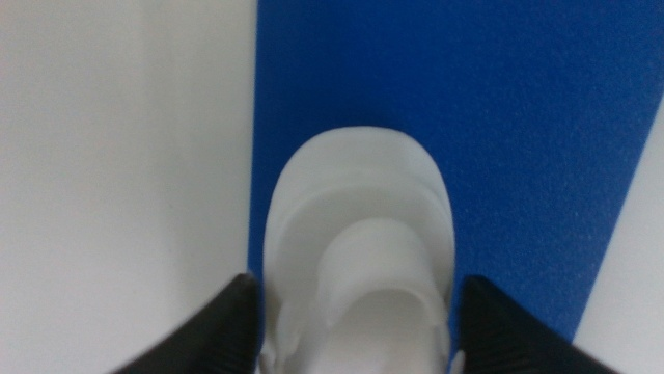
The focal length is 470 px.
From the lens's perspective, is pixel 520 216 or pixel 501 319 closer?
pixel 501 319

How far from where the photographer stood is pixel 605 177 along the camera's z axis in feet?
0.40

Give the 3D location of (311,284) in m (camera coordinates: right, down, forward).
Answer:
(-0.005, 0.024, 0.115)

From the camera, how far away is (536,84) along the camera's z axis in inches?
4.52

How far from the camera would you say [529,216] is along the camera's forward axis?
0.13 meters

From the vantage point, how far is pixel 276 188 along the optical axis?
0.13 m

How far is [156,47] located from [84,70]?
0.066 ft

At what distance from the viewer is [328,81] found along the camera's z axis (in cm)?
11.7

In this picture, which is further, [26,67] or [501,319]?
[26,67]

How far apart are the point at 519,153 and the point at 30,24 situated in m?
0.13

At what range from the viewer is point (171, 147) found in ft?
0.41

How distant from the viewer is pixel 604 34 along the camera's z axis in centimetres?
10.9

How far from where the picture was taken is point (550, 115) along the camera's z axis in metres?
0.12

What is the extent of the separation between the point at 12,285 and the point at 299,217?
0.309ft

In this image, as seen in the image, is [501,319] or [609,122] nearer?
[501,319]

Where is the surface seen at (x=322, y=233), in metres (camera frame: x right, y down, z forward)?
(-0.003, 0.012, 0.116)

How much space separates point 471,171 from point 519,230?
0.02 metres
